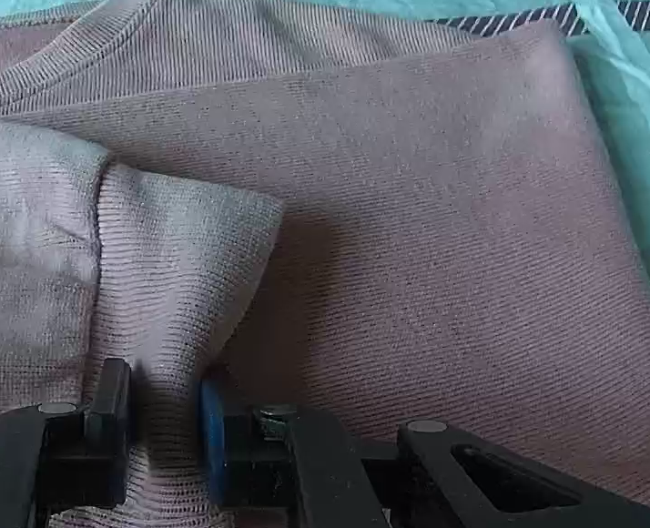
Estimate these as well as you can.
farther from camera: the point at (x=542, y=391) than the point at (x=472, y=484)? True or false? True
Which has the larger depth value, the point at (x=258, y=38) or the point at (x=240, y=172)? The point at (x=258, y=38)
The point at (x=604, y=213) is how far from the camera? 8.0 inches
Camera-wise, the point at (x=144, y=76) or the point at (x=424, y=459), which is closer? The point at (x=424, y=459)
